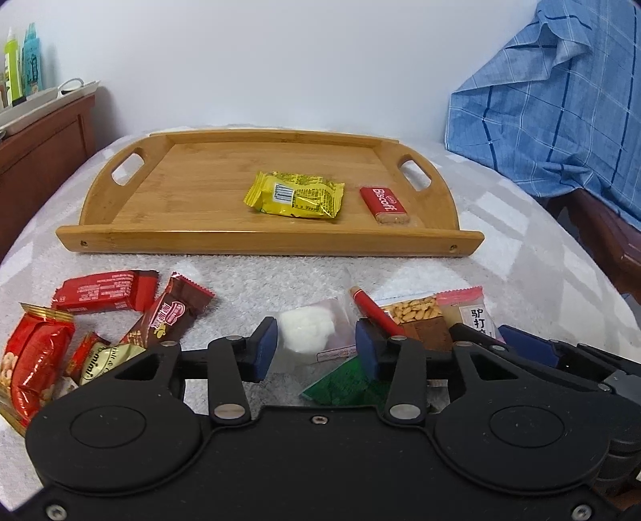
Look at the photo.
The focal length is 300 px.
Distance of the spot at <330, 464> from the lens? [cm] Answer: 4.6 cm
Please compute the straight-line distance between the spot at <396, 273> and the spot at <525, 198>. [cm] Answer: 39.6 cm
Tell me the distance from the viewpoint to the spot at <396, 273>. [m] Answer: 0.235 m
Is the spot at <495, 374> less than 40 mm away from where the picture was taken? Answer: no
